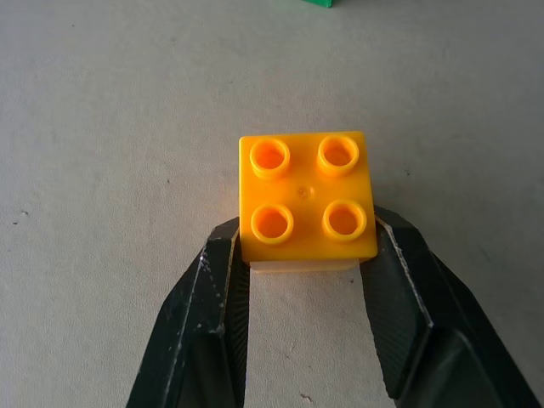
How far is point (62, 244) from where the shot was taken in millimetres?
125

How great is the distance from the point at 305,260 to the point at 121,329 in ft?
0.250

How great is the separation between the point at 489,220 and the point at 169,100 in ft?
0.436

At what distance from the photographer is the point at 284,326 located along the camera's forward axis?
109mm

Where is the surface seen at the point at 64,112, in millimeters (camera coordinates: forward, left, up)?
(143, 90, 40)

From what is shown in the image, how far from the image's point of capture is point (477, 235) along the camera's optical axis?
117mm

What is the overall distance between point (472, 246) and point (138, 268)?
0.118 m

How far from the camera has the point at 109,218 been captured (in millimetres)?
127

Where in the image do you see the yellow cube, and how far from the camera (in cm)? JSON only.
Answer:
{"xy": [306, 199], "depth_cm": 8.3}

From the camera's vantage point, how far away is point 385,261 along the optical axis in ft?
0.247

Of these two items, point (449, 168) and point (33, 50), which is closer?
point (449, 168)

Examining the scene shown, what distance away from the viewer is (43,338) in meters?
0.116

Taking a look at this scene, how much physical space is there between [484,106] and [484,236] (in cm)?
5.5

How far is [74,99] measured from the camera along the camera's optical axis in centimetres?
14.4

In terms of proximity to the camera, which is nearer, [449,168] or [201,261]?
[201,261]

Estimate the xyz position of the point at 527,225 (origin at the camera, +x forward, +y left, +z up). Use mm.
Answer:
(118, -91, -7)

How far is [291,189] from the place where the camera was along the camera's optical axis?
0.276 ft

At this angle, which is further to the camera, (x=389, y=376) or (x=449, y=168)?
(x=449, y=168)
